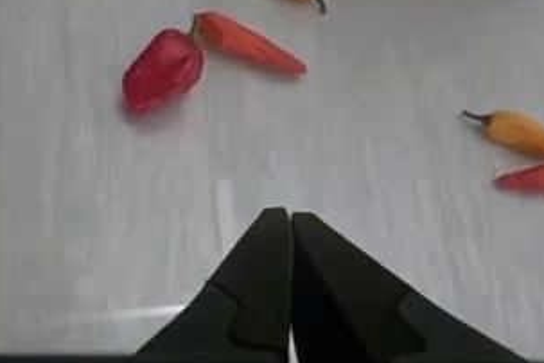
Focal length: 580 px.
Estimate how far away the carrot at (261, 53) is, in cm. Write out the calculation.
Physical span ≈ 5.7 cm
Opposite edges: (195, 20), (301, 73)
Span in pixels = √((301 - 195)² + (73 - 20)²) = 119 px
Depth = focal length · physical span / span in pixels = 580 · 5.7 / 119 = 27.8 cm
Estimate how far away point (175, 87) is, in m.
0.248
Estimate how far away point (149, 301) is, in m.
0.222
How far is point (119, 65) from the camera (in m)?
0.264
